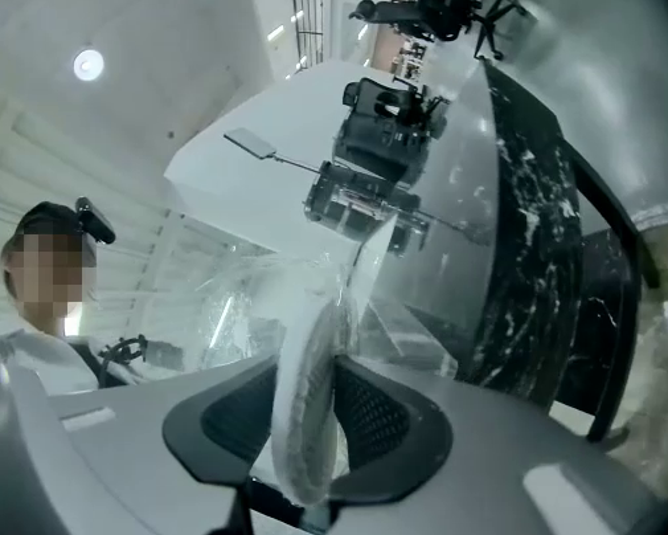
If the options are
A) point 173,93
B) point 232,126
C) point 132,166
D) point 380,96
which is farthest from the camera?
point 173,93

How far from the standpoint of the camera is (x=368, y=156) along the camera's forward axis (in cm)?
190.0

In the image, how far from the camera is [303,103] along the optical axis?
251.1cm

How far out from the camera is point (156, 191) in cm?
130.4

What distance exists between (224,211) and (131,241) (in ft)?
3.772

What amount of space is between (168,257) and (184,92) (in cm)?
490.5

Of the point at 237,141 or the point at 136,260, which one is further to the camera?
the point at 136,260

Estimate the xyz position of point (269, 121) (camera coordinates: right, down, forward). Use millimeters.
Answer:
(-898, -2158, 2416)

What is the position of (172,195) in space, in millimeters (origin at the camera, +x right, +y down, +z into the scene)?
(-1462, -663, 1409)

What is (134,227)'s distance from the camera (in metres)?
1.381

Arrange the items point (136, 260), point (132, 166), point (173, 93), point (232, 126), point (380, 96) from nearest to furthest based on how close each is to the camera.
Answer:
1. point (132, 166)
2. point (136, 260)
3. point (380, 96)
4. point (232, 126)
5. point (173, 93)

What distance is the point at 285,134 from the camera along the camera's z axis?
232.8 centimetres

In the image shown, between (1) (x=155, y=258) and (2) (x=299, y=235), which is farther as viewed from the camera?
(1) (x=155, y=258)

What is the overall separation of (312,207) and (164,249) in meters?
1.739

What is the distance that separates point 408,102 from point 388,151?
687 millimetres

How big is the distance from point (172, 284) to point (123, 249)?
1.058 meters

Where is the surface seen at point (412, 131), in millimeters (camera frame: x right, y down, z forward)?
(879, -1441, 1863)

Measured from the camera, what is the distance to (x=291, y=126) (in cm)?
237.0

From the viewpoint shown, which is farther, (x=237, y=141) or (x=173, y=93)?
(x=173, y=93)

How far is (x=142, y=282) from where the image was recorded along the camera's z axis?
1675mm

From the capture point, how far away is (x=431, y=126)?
201.0 centimetres

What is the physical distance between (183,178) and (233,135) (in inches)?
65.51

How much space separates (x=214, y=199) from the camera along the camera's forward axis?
1.441 meters
